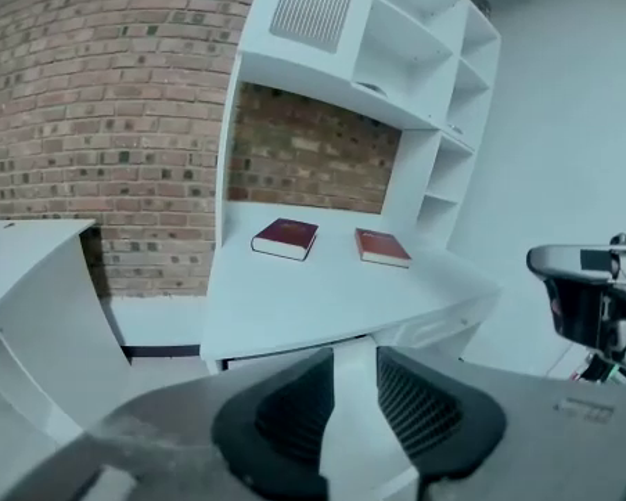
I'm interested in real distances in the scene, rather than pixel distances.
how far apart the spot at pixel 406,144 and the spot at pixel 313,71
Write numbers in words.
Fifty-four centimetres.
Between the spot at pixel 391,310 and the spot at pixel 406,144, which is nearer the lens?
The spot at pixel 391,310.
Depth-wise, which is further back, the spot at pixel 337,204 or the spot at pixel 223,244?
The spot at pixel 337,204.
what is distance of the spot at pixel 294,103 to the camera
Write numbers in words.
Seventy-one centimetres.
camera to the spot at pixel 262,252 distance pls
Write numbers in words.
Fifty-nine centimetres.
Tell me the distance between the camera and the spot at pixel 313,71. Write numbers in words.
Forty-three centimetres.
